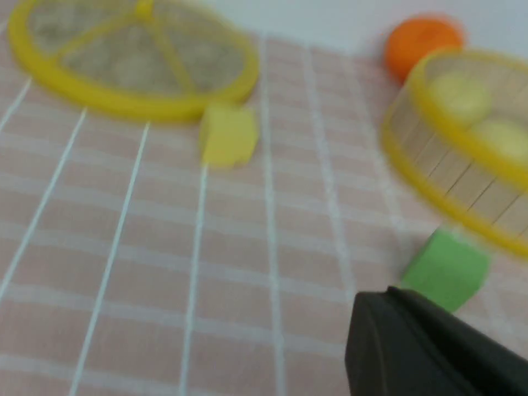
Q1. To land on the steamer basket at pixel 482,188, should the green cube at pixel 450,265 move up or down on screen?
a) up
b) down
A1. a

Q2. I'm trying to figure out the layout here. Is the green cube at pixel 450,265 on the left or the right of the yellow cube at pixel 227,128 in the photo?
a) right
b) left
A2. a

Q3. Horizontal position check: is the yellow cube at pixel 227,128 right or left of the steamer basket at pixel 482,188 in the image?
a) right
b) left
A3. b

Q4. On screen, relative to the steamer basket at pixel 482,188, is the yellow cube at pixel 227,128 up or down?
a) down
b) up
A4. b

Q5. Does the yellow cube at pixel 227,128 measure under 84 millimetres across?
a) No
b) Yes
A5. b

